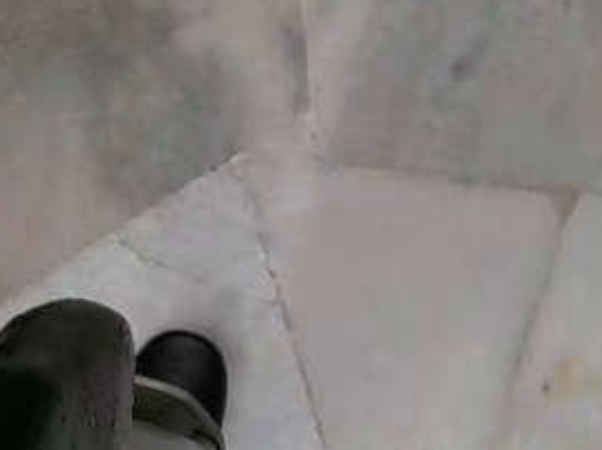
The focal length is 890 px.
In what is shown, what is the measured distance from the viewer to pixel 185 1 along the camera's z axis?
623mm

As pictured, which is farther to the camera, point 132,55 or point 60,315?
point 132,55

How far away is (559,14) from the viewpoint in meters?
0.654

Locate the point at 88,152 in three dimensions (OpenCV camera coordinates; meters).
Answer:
(-0.147, -0.051, 0.613)

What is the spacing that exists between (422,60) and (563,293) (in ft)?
0.641

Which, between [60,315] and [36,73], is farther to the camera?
[36,73]

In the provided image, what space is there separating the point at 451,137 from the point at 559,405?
0.207 metres

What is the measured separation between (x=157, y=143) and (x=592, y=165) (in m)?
0.313

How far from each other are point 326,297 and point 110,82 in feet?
0.696

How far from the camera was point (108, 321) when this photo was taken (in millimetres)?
98

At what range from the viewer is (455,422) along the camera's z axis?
63.5 cm

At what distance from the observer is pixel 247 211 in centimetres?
62.4

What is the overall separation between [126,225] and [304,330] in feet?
0.473

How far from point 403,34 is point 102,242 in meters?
0.259

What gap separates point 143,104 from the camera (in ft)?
2.028

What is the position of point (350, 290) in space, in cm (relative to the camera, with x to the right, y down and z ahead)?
(3.4, 4.6, 63.0)

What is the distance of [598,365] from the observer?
25.48 inches

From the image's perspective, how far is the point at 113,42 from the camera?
0.617 meters

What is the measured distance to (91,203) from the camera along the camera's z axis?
2.008 feet

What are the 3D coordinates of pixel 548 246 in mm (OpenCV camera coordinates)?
(177, 15, 646)

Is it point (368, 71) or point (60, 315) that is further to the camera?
point (368, 71)
